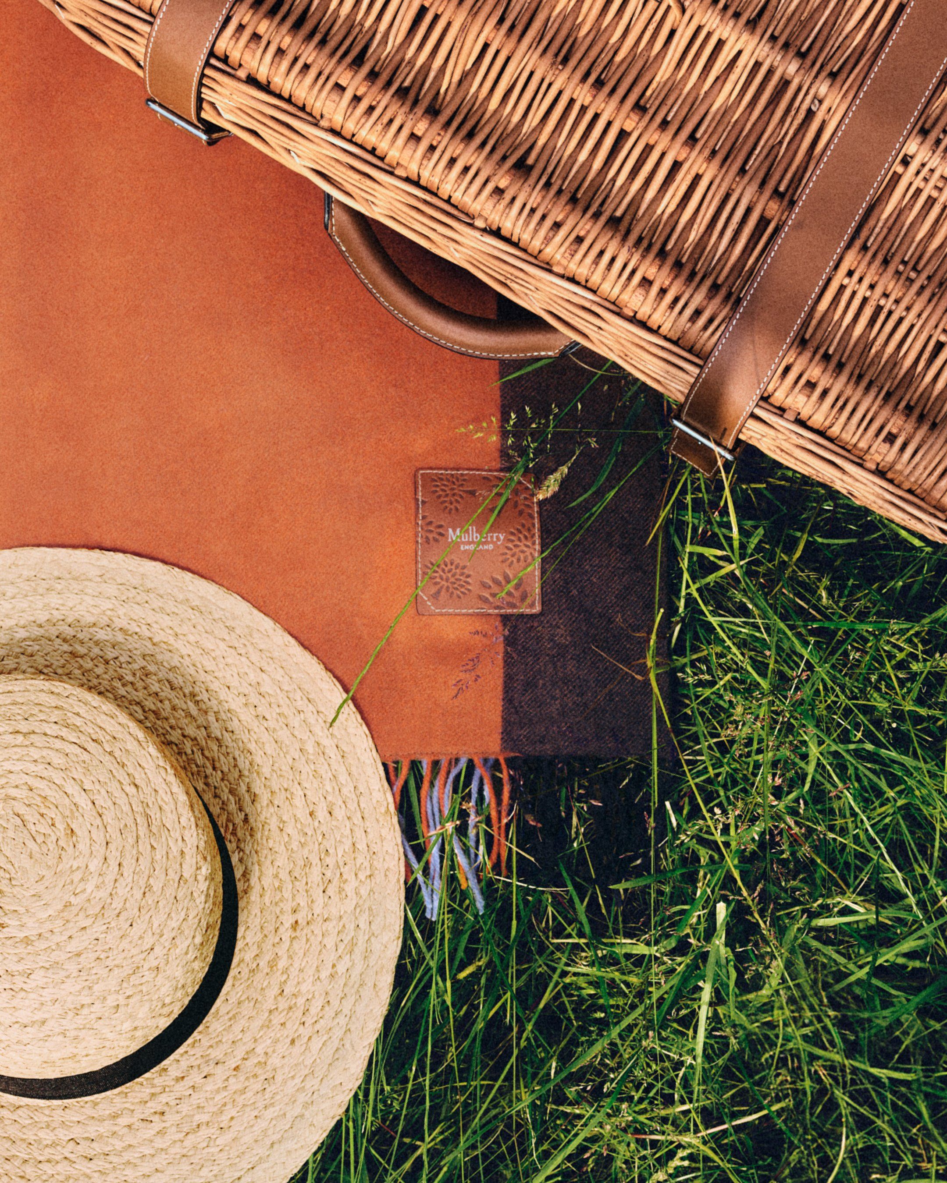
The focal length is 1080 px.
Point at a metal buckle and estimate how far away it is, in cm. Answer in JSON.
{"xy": [186, 124], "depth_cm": 44.1}
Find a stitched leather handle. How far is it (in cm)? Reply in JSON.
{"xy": [428, 306], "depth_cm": 53.1}
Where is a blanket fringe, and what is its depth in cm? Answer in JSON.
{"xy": [450, 828], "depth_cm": 62.1}
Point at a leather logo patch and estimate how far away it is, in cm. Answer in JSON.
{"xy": [476, 543], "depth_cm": 60.5}
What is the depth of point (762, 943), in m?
0.63
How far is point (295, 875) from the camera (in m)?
0.54
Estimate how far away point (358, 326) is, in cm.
60.3
